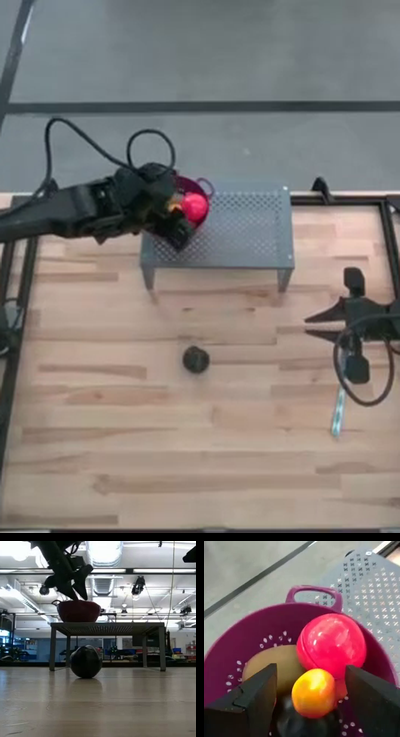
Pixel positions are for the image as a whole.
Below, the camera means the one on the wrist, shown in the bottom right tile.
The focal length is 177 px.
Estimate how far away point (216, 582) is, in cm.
177.5
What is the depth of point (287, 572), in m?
1.723
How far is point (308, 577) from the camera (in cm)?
166.3
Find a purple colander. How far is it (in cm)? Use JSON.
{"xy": [256, 622], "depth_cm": 16.6}
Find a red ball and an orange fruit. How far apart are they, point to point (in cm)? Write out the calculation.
Red ball: pixel (331, 644), depth ~ 12.5 cm
Orange fruit: pixel (313, 693), depth ~ 10.7 cm
Difference in the image plane ~ 3.3 cm
Depth difference = 12.5 - 10.7 = 1.8 cm
Distance = sqrt(difference in the image plane**2 + depth difference**2) = sqrt(3.3**2 + 1.8**2) = 3.8 cm
